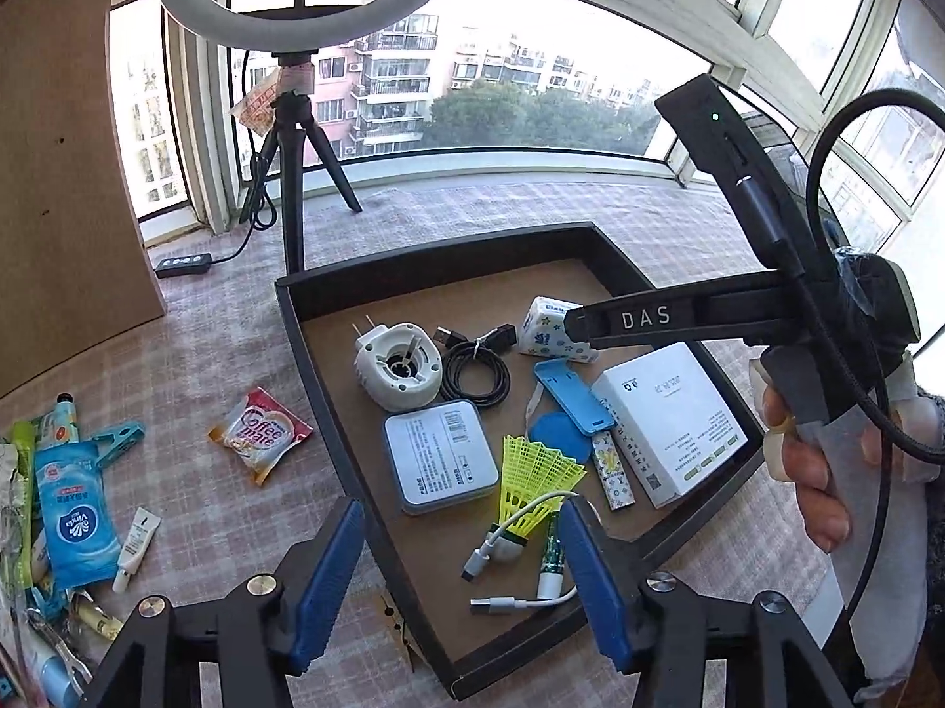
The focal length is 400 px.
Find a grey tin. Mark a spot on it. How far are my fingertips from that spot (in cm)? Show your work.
Where the fingertips would meet: pixel (465, 500), depth ≈ 13.1 cm
Grey tin: pixel (441, 455), depth ≈ 25.4 cm
Ahead = object depth − fingertip depth = 25.4 − 13.1 = 12.3 cm
Right of the fingertips ≈ -1.5 cm
Down from the fingertips ≈ 0.3 cm
Total distance = √(ahead² + right² + down²) = √(12.3² + (-1.5)² + 0.3²) = 12.4 cm
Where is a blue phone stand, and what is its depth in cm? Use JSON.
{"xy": [572, 396], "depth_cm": 31.3}
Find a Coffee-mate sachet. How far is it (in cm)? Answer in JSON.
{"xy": [260, 431], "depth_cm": 26.0}
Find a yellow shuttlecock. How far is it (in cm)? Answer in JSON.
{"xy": [532, 477], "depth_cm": 23.6}
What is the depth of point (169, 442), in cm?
24.0
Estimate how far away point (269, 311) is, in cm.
31.7
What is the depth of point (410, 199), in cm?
44.2
